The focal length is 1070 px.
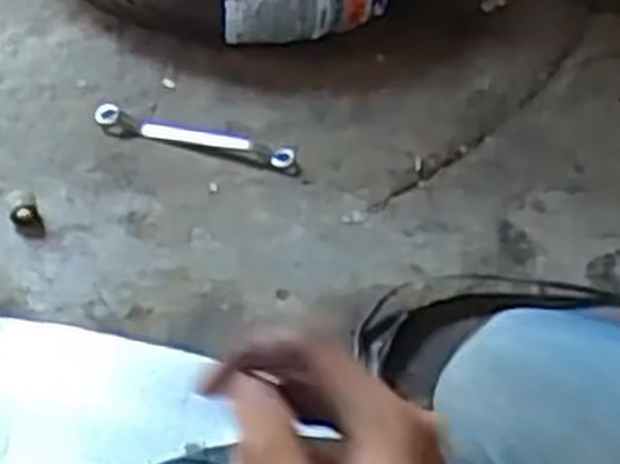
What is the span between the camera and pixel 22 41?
1086 mm

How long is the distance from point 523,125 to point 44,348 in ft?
1.78

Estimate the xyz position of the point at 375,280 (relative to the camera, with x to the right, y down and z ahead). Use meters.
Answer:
(0.053, 0.041, 0.937)

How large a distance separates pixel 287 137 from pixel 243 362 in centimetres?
60.6

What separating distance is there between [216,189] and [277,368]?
562mm

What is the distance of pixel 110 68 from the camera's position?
106.7cm

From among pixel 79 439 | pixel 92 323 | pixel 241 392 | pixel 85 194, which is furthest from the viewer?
pixel 85 194

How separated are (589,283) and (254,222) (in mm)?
291

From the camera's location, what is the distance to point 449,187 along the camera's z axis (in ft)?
3.33

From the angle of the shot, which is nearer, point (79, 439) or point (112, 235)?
point (79, 439)

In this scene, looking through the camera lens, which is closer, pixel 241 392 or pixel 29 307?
pixel 241 392

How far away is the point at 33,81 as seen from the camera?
3.406ft

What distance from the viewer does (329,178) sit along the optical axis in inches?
39.57

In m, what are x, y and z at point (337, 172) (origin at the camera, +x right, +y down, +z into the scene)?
(0.024, -0.056, 1.011)

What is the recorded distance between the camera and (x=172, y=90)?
1064 mm

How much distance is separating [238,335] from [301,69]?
0.34m

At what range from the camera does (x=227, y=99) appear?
41.63 inches

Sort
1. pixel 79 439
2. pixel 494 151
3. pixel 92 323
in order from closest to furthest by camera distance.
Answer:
pixel 79 439 < pixel 92 323 < pixel 494 151

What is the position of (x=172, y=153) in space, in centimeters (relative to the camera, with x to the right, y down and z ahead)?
(-13.0, -7.4, 100.5)

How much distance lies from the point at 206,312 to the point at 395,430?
48.9 cm

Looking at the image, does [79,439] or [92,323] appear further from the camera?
[92,323]

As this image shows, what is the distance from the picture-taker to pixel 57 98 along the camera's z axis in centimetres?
102.0

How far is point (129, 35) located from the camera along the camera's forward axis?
110.0cm
